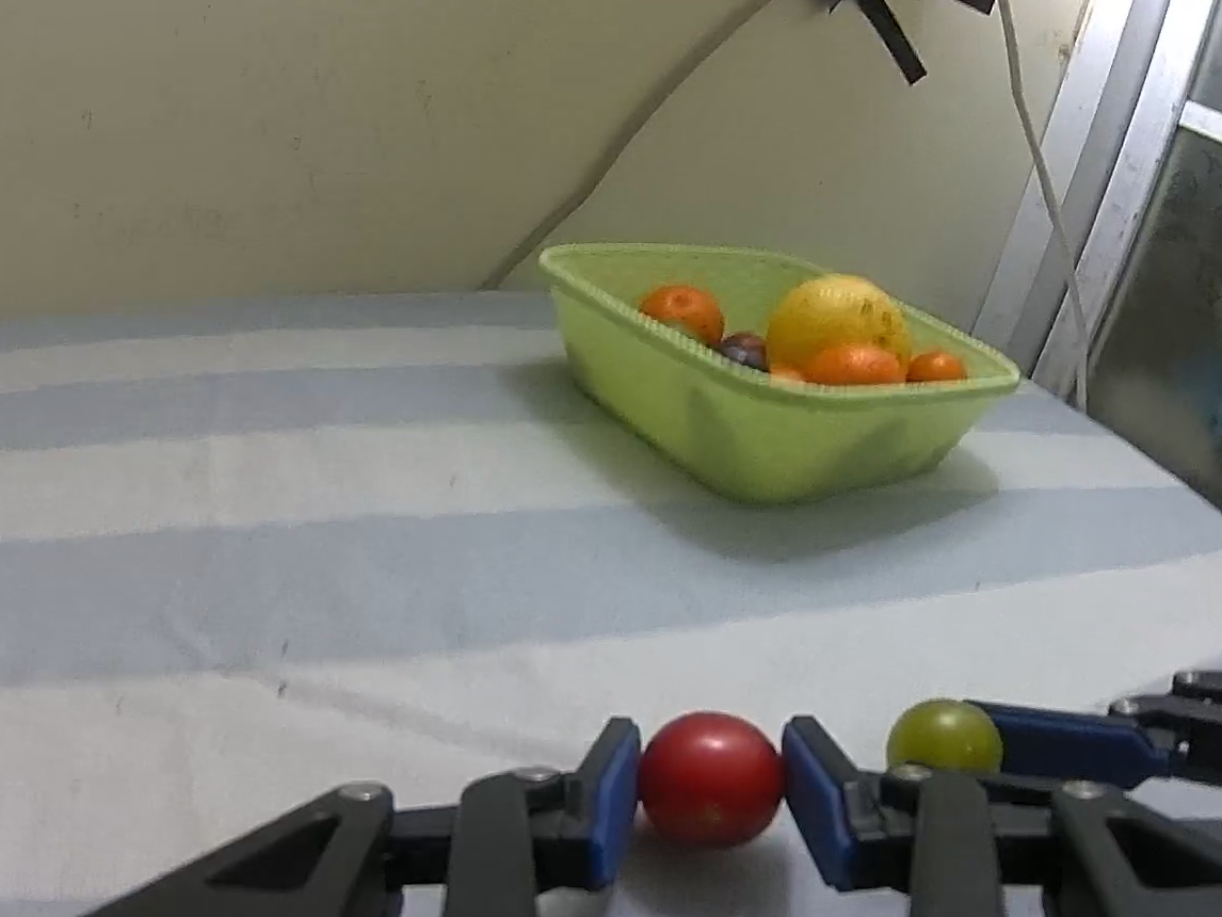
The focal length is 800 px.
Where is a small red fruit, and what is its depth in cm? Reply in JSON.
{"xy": [709, 776], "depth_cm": 14.1}
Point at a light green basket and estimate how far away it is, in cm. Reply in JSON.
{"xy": [790, 450], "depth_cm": 27.2}
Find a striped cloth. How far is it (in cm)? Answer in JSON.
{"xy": [276, 514], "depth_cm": 22.4}
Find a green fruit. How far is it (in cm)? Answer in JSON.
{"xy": [946, 734], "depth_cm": 17.6}
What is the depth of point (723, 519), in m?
0.28
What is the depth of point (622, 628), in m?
0.22
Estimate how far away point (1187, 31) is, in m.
0.47
